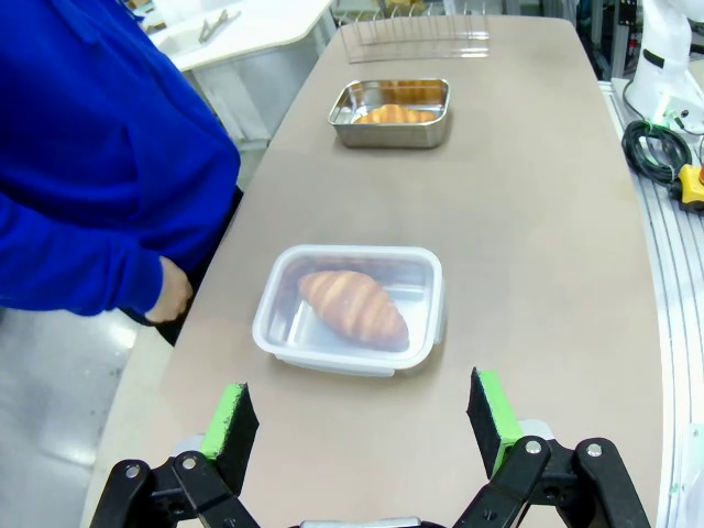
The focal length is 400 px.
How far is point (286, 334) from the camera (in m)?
0.453
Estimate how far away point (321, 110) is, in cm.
71.0
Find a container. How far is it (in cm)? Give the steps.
Position in the image: (287, 329)
Opposite edges: (259, 307), (444, 313)
Span in pixels = sqrt((444 - 259)**2 + (313 - 307)**2) = 185 px
True span ~ 19.5 cm
Depth = focal length * true span / span in pixels = 400 * 19.5 / 185 = 42.2 cm
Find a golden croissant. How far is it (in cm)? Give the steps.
Position in the image: (348, 299)
Opposite edges: (335, 330), (380, 286)
Span in pixels = sqrt((380 - 335)**2 + (330 - 286)**2) = 63 px
True span ~ 6.8 cm
Depth = focal length * true span / span in pixels = 400 * 6.8 / 63 = 43.2 cm
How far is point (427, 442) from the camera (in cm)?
36.3
